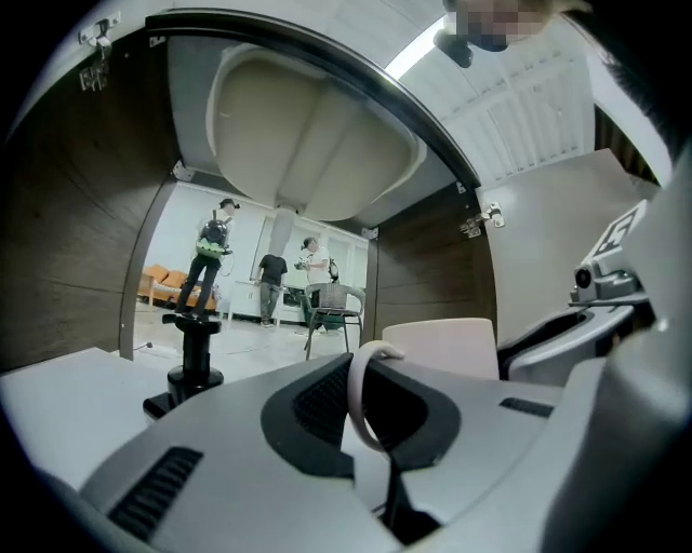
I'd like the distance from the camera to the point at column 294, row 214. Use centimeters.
About 30.5cm

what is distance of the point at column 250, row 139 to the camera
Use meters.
About 0.205m

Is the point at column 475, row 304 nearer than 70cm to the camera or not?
Yes

